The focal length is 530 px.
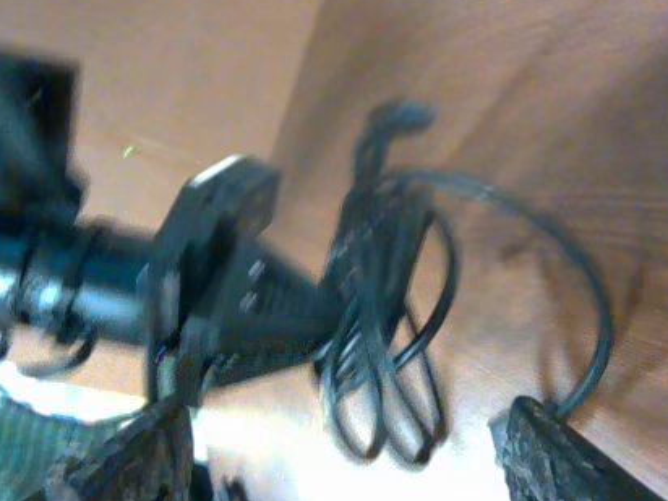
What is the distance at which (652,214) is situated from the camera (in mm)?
212

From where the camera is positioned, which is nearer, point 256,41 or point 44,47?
point 44,47

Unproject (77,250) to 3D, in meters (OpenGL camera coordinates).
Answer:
(-0.112, 0.000, -0.232)

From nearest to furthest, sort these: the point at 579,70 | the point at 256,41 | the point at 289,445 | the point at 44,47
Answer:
the point at 579,70, the point at 289,445, the point at 44,47, the point at 256,41

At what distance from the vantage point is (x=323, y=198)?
58.5cm

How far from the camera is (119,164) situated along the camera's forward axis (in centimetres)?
84.4

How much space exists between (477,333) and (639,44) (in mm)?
165

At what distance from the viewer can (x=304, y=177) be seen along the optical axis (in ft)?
2.23

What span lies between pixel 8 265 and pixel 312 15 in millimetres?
781

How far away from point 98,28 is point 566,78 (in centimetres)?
75.9

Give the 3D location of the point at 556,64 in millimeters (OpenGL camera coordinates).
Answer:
(125, 105, -290)

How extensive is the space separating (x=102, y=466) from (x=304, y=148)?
669 mm

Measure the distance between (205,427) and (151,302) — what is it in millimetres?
642

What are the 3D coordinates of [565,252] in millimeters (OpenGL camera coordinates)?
(111, -1, -251)

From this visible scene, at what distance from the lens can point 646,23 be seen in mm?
239

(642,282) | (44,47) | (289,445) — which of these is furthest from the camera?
(44,47)

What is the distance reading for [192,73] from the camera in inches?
33.87

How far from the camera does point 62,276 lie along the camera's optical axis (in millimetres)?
226

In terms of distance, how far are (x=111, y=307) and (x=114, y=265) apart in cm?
1.8

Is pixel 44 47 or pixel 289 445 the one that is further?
pixel 44 47

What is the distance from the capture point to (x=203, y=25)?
0.85 meters

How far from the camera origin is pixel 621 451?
20.0 centimetres

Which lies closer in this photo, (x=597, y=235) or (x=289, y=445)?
(x=597, y=235)
